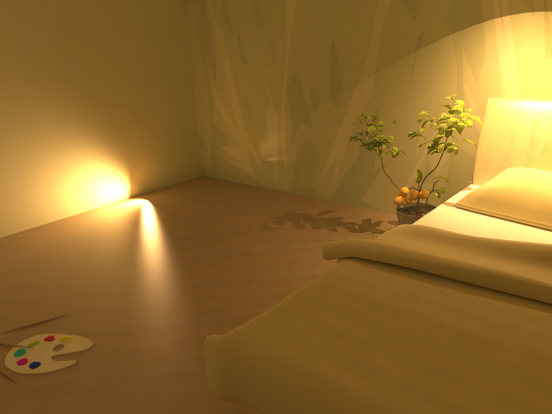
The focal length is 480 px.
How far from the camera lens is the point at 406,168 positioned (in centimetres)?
346

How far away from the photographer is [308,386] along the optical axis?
126cm

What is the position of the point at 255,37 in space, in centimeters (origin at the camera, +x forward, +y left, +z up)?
(403, 17, 143)

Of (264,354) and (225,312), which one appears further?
(225,312)

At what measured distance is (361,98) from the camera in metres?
3.54

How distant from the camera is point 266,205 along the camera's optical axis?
3995mm

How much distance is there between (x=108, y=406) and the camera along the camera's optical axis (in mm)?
1824

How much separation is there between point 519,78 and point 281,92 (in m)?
1.85

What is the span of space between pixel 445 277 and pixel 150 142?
3.34m

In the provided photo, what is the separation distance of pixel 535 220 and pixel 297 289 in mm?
1226

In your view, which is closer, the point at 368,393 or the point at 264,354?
the point at 368,393

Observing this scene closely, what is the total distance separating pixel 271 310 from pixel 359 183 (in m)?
2.31

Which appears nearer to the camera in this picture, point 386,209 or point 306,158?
point 386,209

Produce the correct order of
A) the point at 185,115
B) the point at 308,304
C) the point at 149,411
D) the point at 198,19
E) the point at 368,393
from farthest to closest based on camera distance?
1. the point at 185,115
2. the point at 198,19
3. the point at 149,411
4. the point at 308,304
5. the point at 368,393

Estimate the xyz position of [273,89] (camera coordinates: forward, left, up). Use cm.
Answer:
(406, 2, 100)

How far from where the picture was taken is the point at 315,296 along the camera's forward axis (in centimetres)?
168

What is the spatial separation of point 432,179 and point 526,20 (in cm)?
112

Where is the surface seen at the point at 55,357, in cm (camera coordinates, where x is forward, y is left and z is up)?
(214, 99, -67)

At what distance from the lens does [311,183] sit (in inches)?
161

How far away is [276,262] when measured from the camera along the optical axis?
295cm

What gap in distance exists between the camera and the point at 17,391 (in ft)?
6.35

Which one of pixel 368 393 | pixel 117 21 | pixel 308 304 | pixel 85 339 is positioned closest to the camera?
pixel 368 393

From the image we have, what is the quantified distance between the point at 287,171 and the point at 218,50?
1278 millimetres
